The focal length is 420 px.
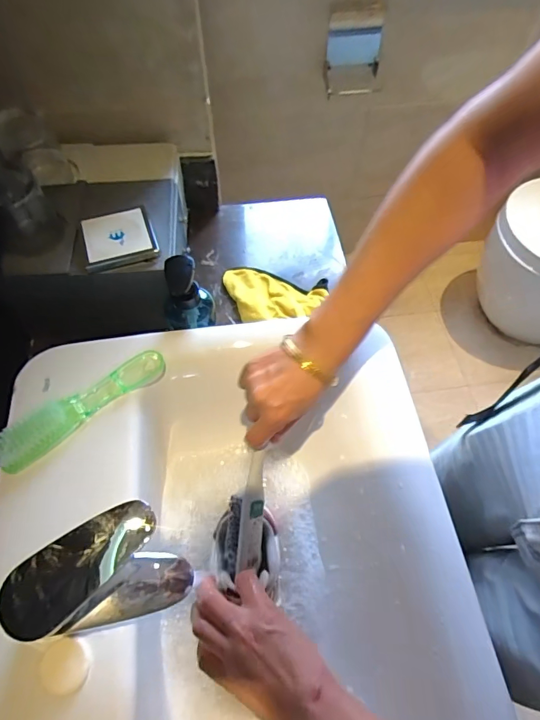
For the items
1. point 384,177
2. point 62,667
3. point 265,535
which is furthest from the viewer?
point 384,177

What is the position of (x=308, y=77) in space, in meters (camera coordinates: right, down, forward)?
(0.090, -0.660, 0.983)

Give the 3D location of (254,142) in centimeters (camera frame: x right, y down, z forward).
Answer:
(-4.0, -56.3, 108.7)

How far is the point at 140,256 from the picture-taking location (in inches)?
20.12

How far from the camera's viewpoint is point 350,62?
0.978 m

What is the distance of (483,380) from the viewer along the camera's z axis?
4.457 feet

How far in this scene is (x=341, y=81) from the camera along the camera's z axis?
3.335ft

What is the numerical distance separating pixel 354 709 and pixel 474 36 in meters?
1.269

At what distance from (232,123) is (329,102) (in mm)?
240

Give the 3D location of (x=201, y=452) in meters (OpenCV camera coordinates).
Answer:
(-0.086, 0.116, 0.528)

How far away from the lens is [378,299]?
0.352m

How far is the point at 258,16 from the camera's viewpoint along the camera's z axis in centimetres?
85.3

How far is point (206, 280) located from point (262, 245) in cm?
12.2

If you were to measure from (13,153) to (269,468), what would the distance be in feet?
1.609

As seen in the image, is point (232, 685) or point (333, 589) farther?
point (333, 589)

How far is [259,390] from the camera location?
0.372 meters

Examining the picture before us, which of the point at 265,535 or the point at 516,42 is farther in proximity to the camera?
the point at 516,42

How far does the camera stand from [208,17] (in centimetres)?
83.6

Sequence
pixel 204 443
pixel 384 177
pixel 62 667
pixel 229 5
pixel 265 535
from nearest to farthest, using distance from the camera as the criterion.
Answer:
pixel 62 667, pixel 265 535, pixel 204 443, pixel 229 5, pixel 384 177

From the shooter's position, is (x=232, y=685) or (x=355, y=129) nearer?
(x=232, y=685)

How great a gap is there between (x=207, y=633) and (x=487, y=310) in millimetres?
1337

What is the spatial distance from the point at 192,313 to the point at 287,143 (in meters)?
0.794

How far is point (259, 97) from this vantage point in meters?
1.003
